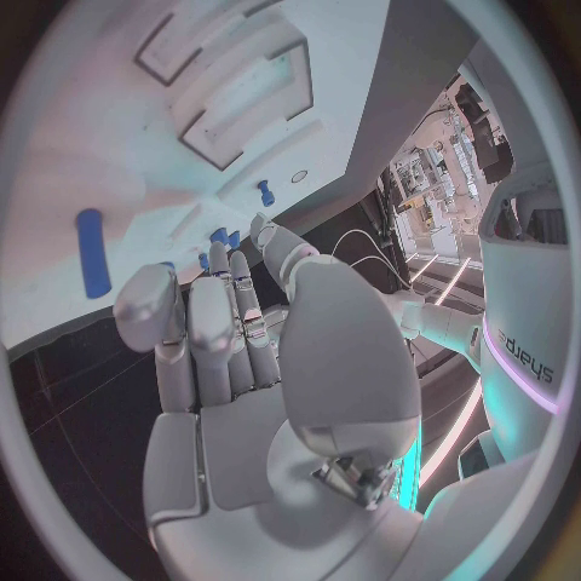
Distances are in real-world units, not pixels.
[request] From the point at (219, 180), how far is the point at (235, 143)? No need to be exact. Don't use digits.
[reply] fifty-seven millimetres
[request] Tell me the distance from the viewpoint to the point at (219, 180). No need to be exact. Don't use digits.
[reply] one hundred twenty-seven millimetres
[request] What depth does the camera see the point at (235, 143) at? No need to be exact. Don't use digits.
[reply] seventy-nine millimetres
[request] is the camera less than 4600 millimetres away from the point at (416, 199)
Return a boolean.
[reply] true
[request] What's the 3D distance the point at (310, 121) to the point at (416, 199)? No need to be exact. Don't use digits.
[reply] three thousand five hundred ninety-two millimetres
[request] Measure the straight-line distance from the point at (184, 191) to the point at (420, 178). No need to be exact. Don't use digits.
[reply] three thousand eight hundred forty-three millimetres
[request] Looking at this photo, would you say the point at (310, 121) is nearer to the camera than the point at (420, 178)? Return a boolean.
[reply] true
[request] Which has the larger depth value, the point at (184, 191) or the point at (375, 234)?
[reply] the point at (375, 234)
